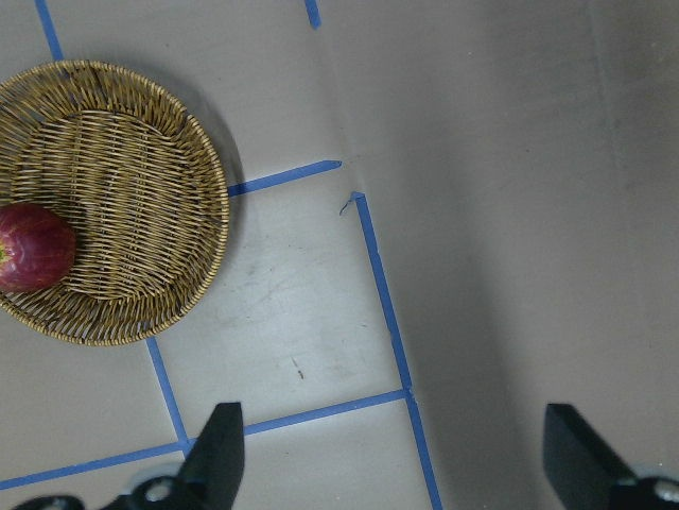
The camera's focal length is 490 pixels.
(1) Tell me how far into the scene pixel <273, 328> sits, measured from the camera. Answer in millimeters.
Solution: 485 millimeters
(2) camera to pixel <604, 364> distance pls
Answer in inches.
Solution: 19.0 inches
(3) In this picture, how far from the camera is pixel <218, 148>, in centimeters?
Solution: 46.1 centimeters
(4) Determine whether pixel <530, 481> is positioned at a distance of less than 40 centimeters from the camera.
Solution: nope
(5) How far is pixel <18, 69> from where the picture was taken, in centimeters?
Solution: 45.5 centimeters
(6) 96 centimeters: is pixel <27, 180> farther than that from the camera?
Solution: nope
